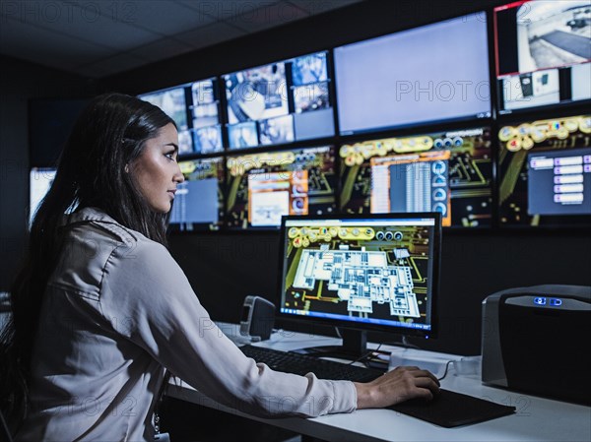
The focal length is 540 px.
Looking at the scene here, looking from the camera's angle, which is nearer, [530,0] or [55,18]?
[530,0]

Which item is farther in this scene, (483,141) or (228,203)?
(228,203)

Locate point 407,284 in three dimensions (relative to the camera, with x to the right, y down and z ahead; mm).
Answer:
(327, 187, 1579)

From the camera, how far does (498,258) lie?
2389mm

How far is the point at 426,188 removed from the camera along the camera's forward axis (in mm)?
2486

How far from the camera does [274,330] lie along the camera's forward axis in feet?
7.32

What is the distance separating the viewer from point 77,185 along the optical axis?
109 cm

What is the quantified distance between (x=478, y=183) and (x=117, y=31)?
7.89ft

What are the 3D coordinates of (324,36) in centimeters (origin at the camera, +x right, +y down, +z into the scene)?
(17, -105, 308)

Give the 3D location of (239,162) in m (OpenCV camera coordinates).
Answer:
(-0.33, -0.35, 3.24)

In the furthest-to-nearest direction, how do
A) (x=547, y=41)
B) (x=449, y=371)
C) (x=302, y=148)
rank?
(x=302, y=148), (x=547, y=41), (x=449, y=371)

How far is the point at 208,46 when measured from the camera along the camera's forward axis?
3607 millimetres

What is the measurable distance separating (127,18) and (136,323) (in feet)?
8.87

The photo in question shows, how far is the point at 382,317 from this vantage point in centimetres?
161

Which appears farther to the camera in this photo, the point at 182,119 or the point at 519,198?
the point at 182,119

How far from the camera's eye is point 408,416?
1159 millimetres

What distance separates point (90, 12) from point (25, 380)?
8.79 ft

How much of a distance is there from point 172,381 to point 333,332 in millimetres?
1123

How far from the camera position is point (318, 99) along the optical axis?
112 inches

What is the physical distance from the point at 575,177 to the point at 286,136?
4.93 feet

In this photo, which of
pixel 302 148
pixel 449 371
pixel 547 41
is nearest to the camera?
pixel 449 371

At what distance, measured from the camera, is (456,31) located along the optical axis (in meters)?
2.38

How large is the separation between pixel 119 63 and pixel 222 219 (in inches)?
62.9
